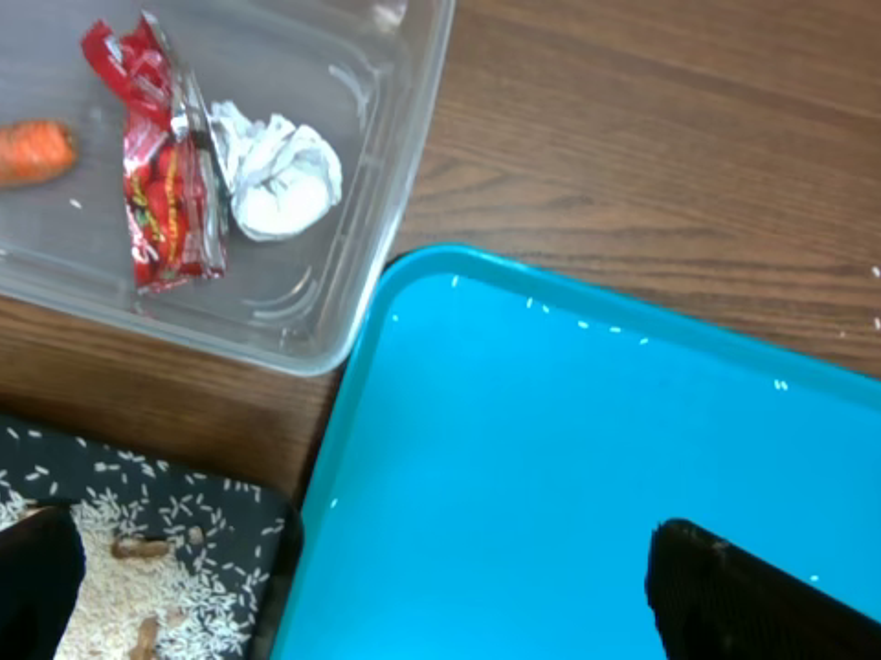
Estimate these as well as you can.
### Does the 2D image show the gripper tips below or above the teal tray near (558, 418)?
below

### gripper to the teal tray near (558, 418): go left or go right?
right

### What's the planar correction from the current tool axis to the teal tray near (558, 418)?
11.3 centimeters right / 12.8 centimeters down

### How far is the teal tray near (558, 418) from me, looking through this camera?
approximately 35.0 centimeters

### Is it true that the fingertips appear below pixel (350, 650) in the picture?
no

